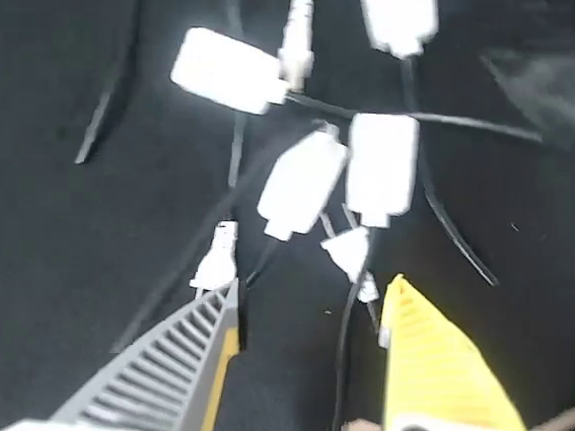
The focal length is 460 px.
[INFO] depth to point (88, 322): 10.2 in
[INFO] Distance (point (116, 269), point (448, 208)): 7.3 in
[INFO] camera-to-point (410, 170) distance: 9.1 in
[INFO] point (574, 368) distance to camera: 9.5 in
